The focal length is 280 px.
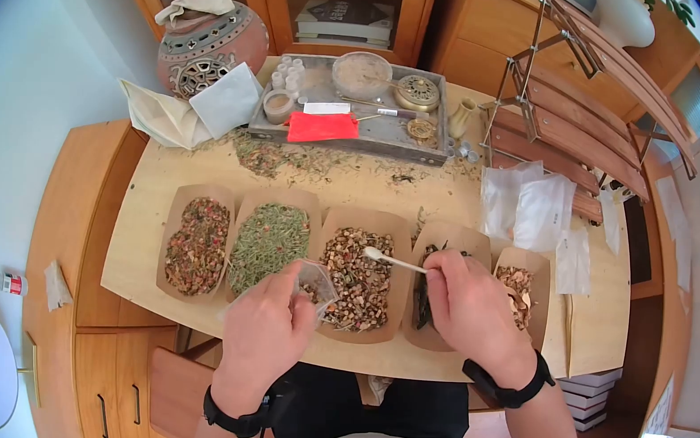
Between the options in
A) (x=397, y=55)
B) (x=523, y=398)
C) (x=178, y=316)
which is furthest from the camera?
(x=397, y=55)

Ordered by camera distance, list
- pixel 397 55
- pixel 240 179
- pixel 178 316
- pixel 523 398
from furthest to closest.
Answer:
pixel 397 55
pixel 240 179
pixel 178 316
pixel 523 398

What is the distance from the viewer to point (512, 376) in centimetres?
19.7

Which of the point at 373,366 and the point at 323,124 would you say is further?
the point at 323,124

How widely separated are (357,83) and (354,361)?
16.17 inches

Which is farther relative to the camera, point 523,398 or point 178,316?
point 178,316

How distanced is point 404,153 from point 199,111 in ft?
1.090

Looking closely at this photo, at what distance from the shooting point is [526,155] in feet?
1.304

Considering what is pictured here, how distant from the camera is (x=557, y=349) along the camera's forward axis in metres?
0.330

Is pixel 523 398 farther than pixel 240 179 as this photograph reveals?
No

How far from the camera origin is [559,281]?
0.329 meters

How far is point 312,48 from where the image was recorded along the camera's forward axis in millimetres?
663

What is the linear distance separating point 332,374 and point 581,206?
2.092 feet

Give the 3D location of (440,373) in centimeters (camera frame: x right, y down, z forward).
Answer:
(12.4, 20.9, 31.7)

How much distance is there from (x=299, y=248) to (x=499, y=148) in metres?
0.362

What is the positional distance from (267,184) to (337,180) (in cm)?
10.8

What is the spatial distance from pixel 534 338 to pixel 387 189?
0.329m

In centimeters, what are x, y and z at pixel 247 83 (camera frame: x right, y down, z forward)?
(-16.0, -21.6, 37.5)

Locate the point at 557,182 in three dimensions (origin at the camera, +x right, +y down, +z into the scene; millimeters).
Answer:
(333, -64, 344)

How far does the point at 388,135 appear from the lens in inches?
17.08

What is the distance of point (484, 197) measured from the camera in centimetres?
37.5

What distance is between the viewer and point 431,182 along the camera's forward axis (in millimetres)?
416

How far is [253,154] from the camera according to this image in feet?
1.367
